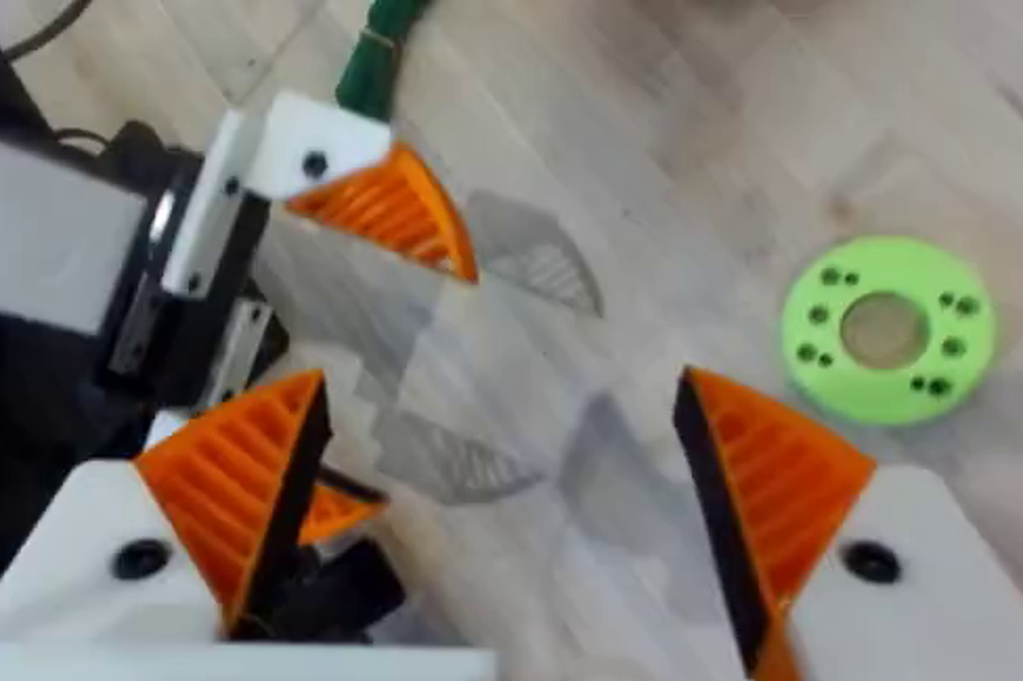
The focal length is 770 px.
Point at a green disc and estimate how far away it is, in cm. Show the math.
Pixel: (896, 374)
Edge pixels: (888, 237), (888, 424)
Apparent size = 424 - 237 = 187 px
True size ≈ 8.7 cm
Depth = focal length * true size / apparent size = 770 * 8.7 / 187 = 35.8 cm
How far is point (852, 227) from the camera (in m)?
0.379
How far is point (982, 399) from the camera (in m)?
0.359
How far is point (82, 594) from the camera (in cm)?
14.1
